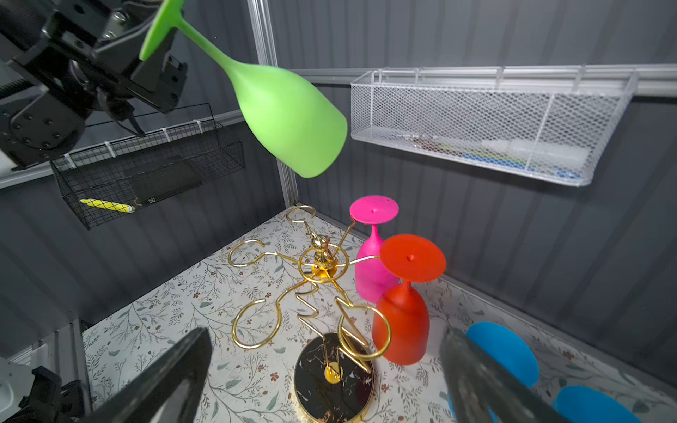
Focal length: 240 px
Quick one: depth of point (290, 339)? A rough figure will do. Answer: About 536 mm.
how far away is point (578, 300) from the camera in this shot
A rough figure will do. Answer: About 473 mm.
I need to know which of point (172, 407) and point (535, 372) is farther from the camera. Answer: Point (535, 372).
depth from camera for point (235, 310)
A rough figure will do. Answer: About 614 mm.
Is point (133, 198) or is point (418, 298) the farther one from the camera? Answer: Point (133, 198).
